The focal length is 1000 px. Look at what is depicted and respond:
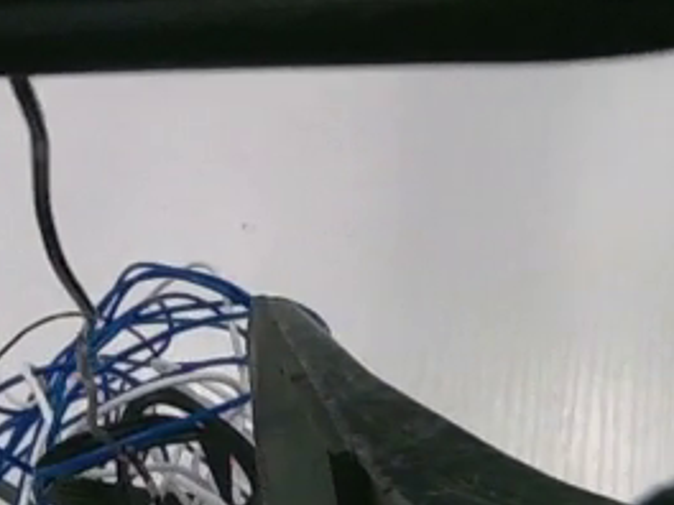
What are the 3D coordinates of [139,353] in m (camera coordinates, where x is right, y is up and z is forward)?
(-0.074, -0.038, 0.368)

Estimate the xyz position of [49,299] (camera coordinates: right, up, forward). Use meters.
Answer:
(-0.112, -0.019, 0.379)

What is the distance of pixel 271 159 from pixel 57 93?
0.336 ft

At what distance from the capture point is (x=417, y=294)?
39.6cm

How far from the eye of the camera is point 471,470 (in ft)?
0.278

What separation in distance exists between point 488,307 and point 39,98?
0.211 m

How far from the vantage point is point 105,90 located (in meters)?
0.436

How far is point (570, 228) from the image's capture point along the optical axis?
16.48 inches

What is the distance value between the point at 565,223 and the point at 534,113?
5.6 centimetres

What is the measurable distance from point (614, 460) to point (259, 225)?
0.506ft

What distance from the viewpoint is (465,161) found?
0.431 m

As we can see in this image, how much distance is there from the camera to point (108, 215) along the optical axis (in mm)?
401

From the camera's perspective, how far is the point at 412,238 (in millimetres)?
410

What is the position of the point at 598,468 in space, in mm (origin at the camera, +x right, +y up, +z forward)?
(88, -74, 367)

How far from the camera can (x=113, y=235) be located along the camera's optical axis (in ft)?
1.301

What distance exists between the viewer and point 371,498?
0.077 meters

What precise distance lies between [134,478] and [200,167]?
0.144m

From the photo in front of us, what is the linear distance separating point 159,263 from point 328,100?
110 millimetres
